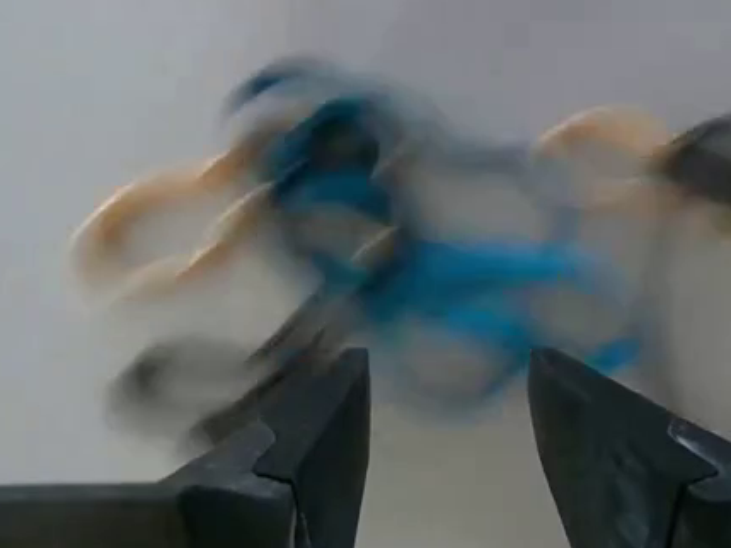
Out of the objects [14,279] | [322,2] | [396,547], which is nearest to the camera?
[396,547]

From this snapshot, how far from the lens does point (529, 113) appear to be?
240 millimetres

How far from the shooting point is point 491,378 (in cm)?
21.6

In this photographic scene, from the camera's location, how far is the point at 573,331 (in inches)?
8.63

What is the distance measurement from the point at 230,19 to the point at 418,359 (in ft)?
0.567

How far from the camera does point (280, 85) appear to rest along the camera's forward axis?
245 millimetres

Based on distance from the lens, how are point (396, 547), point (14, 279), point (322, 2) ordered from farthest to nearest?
1. point (322, 2)
2. point (14, 279)
3. point (396, 547)

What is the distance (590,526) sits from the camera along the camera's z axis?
7.7cm

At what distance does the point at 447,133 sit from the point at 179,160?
11.5 cm

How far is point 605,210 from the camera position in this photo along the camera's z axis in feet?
0.753

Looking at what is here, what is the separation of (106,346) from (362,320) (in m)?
0.101

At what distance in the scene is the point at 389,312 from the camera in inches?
8.64

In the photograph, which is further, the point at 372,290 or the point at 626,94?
the point at 626,94

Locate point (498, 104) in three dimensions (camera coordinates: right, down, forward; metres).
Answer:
(0.059, -0.075, 0.241)

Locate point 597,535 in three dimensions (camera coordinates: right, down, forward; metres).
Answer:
(0.033, 0.037, 0.076)

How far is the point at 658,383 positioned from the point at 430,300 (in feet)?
0.322

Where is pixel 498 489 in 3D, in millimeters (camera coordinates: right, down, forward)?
(51, 83, 208)

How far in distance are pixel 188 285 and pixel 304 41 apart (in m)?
0.119

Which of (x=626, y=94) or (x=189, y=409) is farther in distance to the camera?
(x=626, y=94)

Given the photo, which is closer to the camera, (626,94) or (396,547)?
(396,547)

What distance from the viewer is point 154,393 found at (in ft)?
0.717

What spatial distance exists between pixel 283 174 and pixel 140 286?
0.242ft

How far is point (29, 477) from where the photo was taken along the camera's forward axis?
0.700 ft
